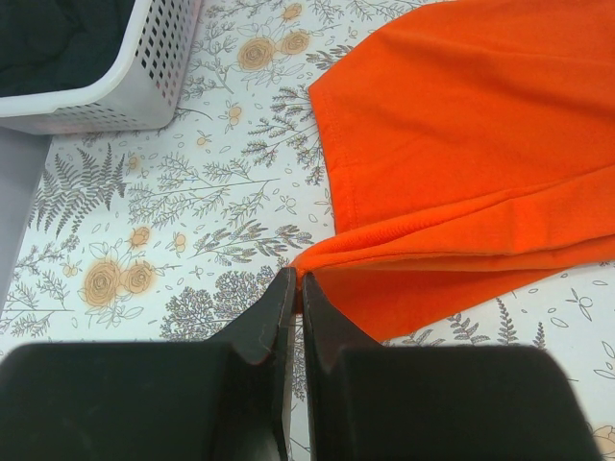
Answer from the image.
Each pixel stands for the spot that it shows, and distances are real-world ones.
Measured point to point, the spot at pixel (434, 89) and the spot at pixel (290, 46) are 5.8 inches apart.
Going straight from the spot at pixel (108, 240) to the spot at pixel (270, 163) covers 6.9 inches.
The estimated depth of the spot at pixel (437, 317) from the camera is 9.9 inches.
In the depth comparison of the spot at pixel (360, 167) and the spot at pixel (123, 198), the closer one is the spot at pixel (360, 167).
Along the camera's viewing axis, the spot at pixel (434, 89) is 11.7 inches out.
